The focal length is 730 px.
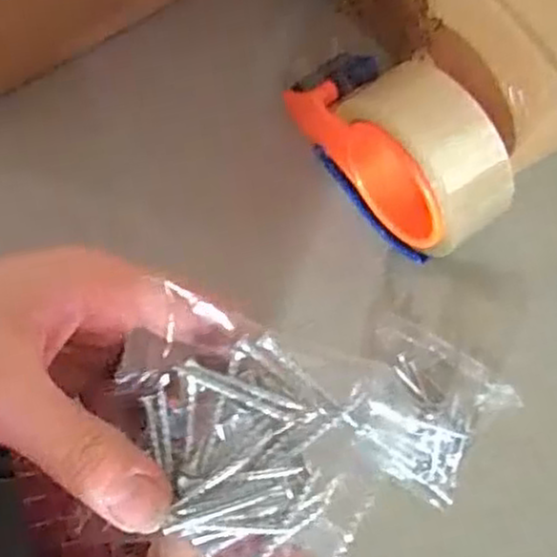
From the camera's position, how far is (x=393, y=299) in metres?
0.463

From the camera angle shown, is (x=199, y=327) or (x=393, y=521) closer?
(x=199, y=327)

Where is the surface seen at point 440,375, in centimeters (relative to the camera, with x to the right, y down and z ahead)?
(9.2, 5.6, 42.7)

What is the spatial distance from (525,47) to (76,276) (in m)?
0.263

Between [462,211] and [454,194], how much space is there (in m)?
0.012

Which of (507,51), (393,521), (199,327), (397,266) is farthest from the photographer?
(397,266)

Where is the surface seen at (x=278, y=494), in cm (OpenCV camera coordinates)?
(0.0, 6.3, 21.3)

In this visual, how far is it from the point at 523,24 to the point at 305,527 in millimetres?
274

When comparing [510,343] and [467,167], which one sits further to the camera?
[510,343]

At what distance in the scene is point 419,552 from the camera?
1.390ft

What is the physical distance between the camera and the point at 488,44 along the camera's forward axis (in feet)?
1.291

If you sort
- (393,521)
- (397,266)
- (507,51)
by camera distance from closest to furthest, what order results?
(507,51) → (393,521) → (397,266)

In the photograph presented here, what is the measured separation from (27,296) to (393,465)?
276 millimetres

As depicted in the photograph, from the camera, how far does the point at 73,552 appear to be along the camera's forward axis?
0.304 m

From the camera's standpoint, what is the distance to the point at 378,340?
0.443m

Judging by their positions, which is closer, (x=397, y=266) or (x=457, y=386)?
(x=457, y=386)

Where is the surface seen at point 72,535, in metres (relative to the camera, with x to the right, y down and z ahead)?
(-0.089, 0.111, 0.308)

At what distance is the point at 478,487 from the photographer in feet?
1.428

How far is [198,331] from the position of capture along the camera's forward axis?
0.235m

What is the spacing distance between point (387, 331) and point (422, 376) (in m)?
0.034

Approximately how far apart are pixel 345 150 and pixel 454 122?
0.070 meters

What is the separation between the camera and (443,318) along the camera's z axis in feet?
1.503

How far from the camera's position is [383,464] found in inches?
16.83
